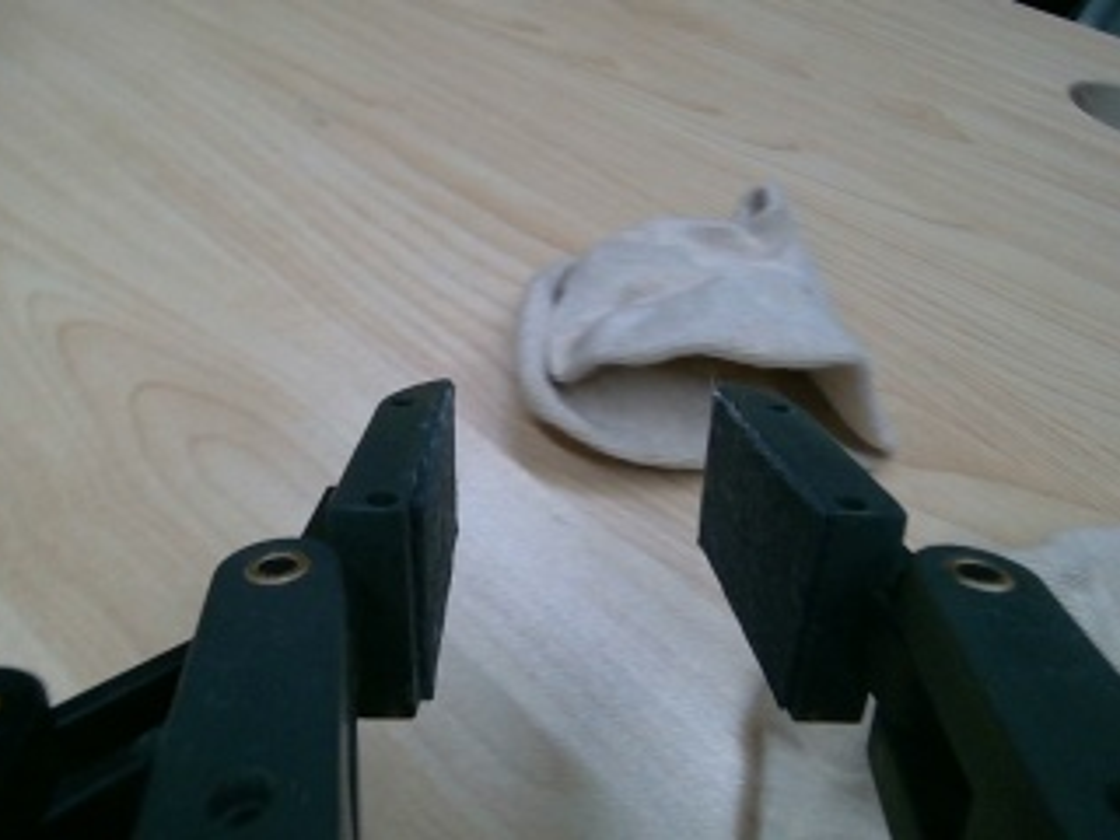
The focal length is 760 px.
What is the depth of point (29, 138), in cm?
23.0
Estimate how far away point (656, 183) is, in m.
0.25
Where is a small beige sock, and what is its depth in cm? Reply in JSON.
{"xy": [687, 306], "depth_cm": 17.2}
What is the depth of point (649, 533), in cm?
16.1
